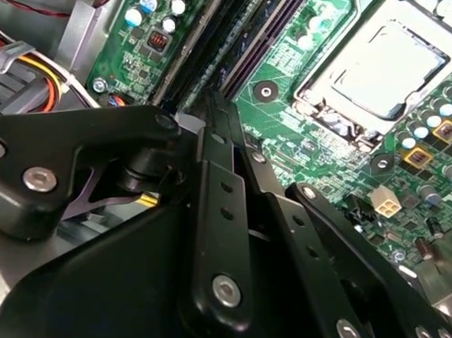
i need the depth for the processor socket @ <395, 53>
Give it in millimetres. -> 159 millimetres
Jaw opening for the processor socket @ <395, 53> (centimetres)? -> 6.6 centimetres
